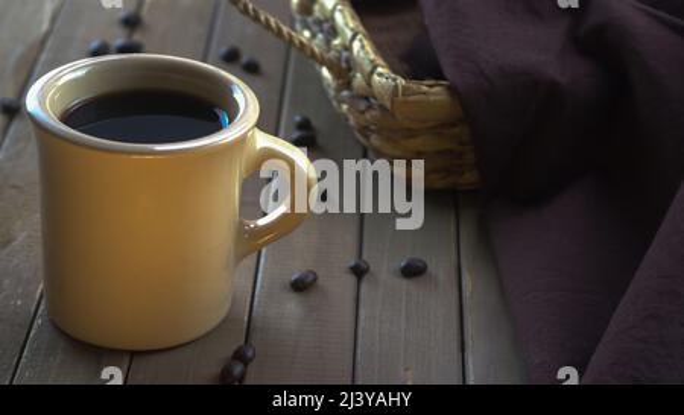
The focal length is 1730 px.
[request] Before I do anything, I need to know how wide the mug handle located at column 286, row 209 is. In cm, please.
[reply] 2.6 centimetres
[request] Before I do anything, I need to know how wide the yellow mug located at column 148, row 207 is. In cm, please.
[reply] 9.6 centimetres
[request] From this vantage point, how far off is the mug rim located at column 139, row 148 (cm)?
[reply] 61.2 centimetres
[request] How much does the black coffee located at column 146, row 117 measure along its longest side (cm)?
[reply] 6.2 centimetres
